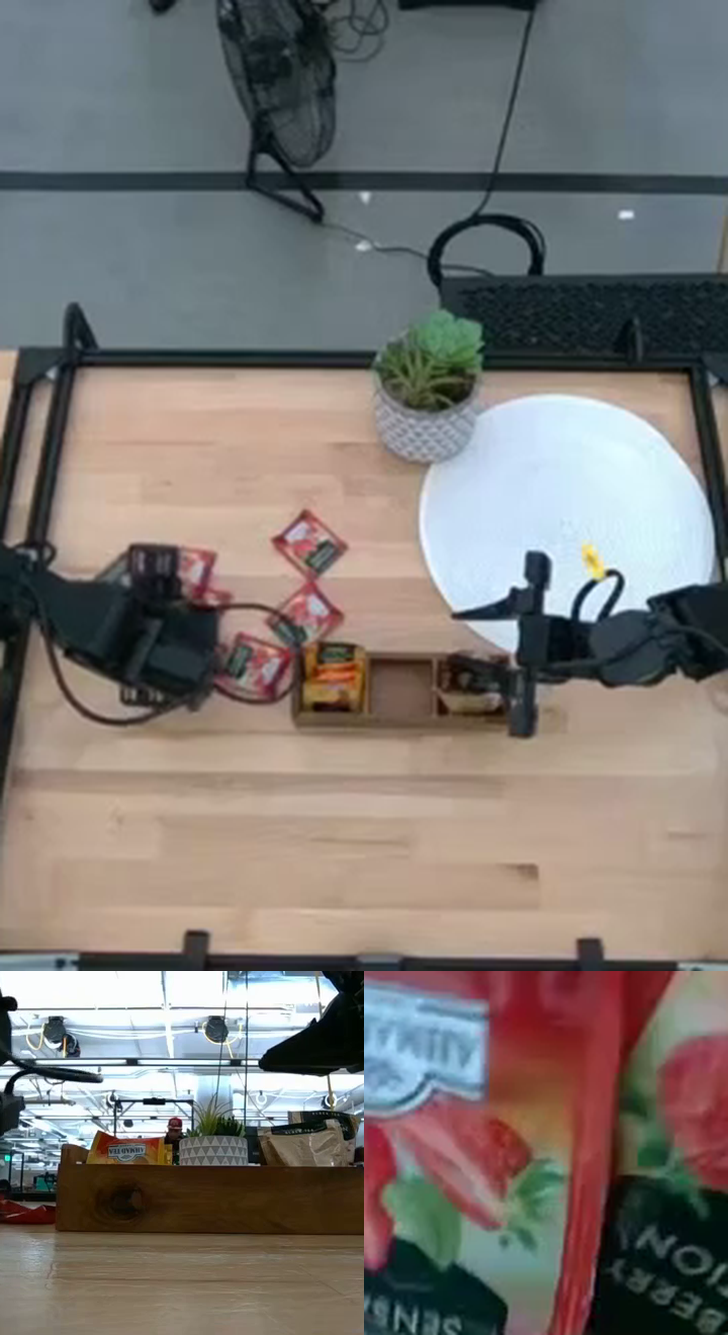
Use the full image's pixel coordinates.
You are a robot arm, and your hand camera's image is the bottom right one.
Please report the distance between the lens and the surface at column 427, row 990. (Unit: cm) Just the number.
9.1
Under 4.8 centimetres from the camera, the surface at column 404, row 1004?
No.
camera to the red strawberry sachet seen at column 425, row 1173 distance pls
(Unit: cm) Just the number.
9.5
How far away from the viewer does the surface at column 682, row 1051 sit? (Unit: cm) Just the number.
8.8
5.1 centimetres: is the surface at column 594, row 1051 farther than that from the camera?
Yes.
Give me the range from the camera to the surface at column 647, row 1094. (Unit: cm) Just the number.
8.9
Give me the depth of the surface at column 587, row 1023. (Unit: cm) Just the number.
8.8
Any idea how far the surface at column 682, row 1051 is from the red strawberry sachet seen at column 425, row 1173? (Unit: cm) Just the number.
3.3
